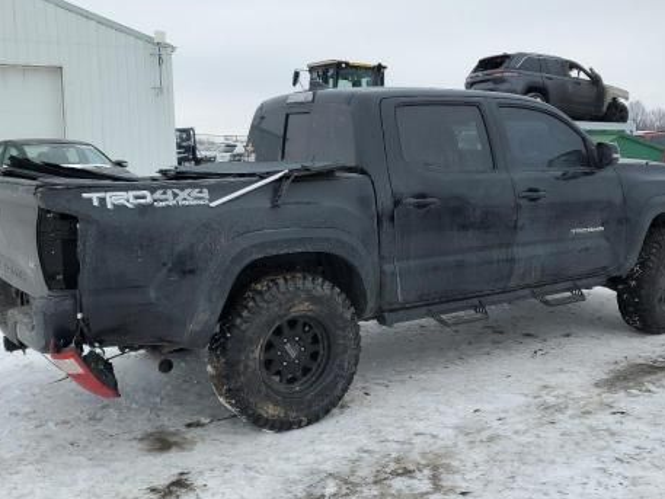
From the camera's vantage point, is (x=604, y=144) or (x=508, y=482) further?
(x=604, y=144)

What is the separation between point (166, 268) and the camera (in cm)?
351

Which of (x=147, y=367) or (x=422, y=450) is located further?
(x=147, y=367)

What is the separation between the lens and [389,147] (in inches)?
172

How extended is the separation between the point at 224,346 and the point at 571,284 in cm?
280

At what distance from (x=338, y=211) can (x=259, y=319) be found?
755 mm

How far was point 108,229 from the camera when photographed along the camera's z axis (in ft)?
10.9

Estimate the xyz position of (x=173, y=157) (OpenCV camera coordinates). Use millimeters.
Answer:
(-3981, -2299, 18319)

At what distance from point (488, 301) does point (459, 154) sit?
99 cm

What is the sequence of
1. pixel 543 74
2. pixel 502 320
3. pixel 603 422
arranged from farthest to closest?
1. pixel 543 74
2. pixel 502 320
3. pixel 603 422

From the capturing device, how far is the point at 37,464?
11.9ft

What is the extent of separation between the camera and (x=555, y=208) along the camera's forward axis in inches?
198

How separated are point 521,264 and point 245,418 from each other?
2.19 meters

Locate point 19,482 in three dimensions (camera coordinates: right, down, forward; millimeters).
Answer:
(-1479, 1102, 3429)

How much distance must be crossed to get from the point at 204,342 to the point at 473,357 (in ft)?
7.82

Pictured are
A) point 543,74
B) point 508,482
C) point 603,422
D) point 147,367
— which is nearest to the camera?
point 508,482

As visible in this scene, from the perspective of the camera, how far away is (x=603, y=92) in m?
16.7

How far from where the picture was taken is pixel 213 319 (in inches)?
144

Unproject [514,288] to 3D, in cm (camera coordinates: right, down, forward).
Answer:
(125, 27, 493)

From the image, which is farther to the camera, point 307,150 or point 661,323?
point 661,323

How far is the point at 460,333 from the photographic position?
5.97m

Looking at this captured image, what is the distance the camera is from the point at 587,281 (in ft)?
17.6

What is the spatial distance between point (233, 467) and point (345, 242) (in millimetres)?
1342
